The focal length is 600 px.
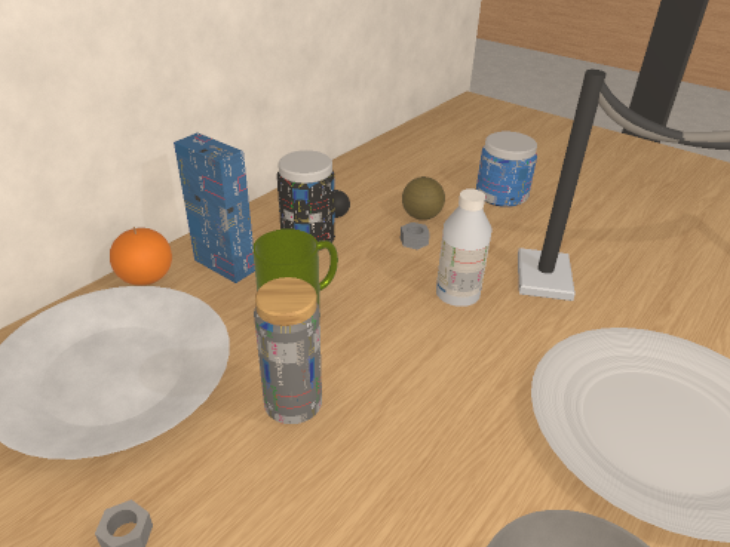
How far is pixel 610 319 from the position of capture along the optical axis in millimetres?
767

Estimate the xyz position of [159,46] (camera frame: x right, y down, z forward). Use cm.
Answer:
(-25.6, -28.2, 74.3)

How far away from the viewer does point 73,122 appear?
69.3cm

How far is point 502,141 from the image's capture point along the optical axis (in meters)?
0.956

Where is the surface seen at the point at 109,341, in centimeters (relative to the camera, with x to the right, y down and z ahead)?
(-30.3, 8.1, 70.4)

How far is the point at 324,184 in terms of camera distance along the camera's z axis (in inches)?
31.79

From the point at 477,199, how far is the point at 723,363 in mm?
329

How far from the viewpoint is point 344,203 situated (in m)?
0.923

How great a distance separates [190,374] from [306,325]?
0.193 meters

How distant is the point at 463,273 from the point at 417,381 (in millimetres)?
156

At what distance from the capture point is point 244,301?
2.545ft

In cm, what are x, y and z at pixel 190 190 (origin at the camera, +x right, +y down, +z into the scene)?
(-22.3, -10.6, 76.5)

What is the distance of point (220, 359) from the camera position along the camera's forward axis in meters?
0.661

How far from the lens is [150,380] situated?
25.87 inches

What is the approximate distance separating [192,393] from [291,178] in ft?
1.033

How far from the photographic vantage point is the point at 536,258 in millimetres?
844

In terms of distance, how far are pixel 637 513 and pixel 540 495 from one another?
3.18 inches
